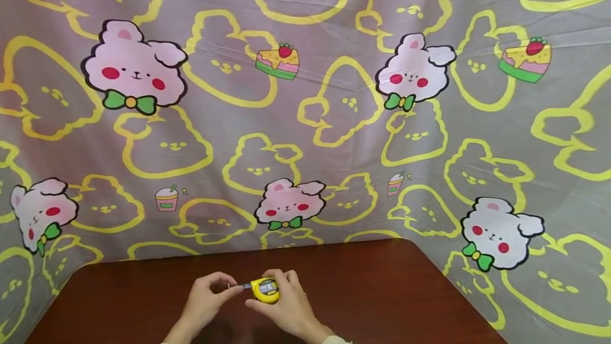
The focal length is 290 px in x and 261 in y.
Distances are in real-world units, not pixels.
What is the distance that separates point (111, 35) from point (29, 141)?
31.8cm

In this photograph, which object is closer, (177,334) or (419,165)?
(177,334)

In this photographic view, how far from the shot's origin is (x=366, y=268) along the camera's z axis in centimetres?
86.9

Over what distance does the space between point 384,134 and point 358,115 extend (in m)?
0.093

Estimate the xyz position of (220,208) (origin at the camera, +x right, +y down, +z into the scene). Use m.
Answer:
(-0.225, 0.108, 0.761)

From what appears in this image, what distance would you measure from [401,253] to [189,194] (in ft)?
2.152

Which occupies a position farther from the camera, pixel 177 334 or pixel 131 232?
pixel 131 232

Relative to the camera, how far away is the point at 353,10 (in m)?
0.627

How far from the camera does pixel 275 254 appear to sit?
909 mm

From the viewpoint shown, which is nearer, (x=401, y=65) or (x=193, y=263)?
(x=401, y=65)

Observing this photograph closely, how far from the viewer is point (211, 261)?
0.858 metres

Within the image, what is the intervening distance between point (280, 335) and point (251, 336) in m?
0.070

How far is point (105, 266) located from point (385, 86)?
927 mm

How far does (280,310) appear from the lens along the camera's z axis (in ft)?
1.730

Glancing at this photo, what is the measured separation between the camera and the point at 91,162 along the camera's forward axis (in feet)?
2.028

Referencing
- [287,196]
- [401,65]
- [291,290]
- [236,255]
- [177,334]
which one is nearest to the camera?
[177,334]

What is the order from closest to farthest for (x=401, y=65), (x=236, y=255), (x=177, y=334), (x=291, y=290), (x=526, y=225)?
(x=177, y=334), (x=291, y=290), (x=526, y=225), (x=401, y=65), (x=236, y=255)

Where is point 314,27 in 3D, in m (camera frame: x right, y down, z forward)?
(0.017, -0.320, 0.592)

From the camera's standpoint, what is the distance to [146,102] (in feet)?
1.942

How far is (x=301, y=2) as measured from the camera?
561 mm

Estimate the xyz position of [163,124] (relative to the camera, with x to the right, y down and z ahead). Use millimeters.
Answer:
(-315, -117, 625)

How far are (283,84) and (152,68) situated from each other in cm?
26.7

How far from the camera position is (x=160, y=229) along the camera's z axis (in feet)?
2.472
